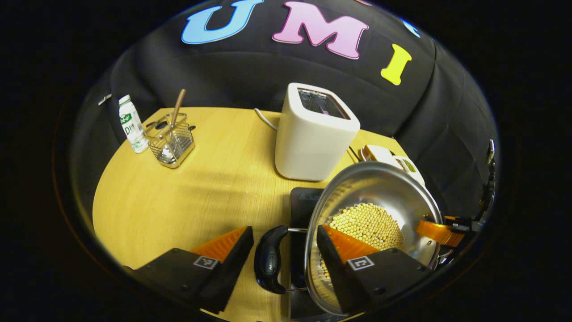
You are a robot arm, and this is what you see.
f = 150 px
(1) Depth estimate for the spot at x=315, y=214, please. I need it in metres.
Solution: 0.125 meters
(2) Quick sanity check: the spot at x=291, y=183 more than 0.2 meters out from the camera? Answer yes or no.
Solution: yes
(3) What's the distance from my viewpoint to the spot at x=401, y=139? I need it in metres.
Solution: 0.738 meters
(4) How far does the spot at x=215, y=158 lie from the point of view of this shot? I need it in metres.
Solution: 0.310 meters
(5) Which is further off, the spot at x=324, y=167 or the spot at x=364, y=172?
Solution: the spot at x=324, y=167
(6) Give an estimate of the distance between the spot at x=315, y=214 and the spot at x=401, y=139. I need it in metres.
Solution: 0.978 meters
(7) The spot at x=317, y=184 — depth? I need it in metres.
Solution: 0.320 meters
